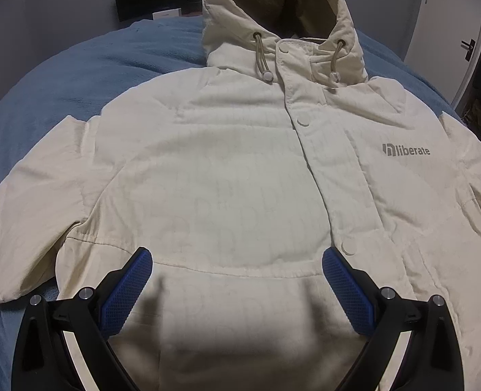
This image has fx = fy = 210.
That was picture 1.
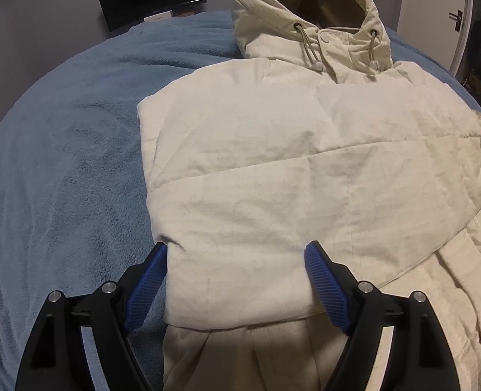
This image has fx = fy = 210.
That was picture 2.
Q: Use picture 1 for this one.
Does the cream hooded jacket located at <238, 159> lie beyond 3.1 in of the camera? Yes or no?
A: yes
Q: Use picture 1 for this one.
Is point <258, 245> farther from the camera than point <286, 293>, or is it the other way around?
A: Looks like point <258, 245>.
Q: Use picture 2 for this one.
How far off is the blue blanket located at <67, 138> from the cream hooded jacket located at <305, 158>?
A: approx 12.2 in
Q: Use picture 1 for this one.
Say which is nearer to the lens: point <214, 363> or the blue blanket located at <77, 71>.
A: Point <214, 363>, I think.
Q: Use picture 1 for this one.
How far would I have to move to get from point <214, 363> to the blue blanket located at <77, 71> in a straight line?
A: 23.6 in or so.
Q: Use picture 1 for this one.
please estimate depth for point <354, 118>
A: Roughly 9.2 in.
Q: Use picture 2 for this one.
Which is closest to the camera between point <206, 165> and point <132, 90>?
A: The nearer one is point <206, 165>.
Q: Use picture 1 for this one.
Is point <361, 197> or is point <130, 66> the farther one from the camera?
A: That's point <130, 66>.
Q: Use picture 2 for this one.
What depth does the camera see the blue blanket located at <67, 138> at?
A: Looks like 8.6 in.
